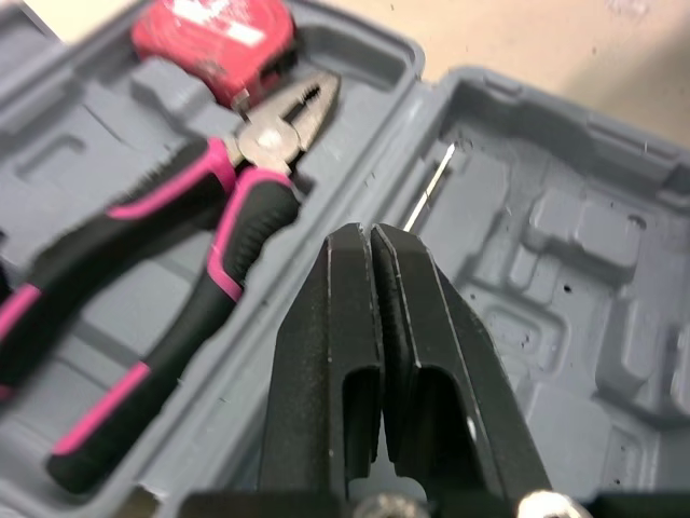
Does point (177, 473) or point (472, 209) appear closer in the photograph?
point (177, 473)

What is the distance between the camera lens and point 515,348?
12.6 centimetres

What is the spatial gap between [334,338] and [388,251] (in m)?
0.02

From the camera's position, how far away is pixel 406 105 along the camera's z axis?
0.535 ft

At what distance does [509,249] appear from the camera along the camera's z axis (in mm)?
140

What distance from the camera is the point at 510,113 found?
167 millimetres

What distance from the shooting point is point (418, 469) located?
0.06 metres

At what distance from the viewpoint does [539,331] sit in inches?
5.07

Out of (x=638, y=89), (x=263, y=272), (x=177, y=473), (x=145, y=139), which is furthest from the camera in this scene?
(x=638, y=89)

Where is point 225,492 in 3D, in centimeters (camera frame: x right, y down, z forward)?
(-1.4, 2.8, 5.0)

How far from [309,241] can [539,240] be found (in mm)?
76

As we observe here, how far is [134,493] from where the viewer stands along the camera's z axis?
97 millimetres

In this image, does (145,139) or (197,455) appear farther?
(145,139)

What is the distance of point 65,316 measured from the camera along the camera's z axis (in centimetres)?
12.2

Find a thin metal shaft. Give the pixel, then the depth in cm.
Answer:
(428,189), 14.9 cm

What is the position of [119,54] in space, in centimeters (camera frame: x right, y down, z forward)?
(-9.3, -8.4, 17.1)

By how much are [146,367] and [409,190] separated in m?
0.10
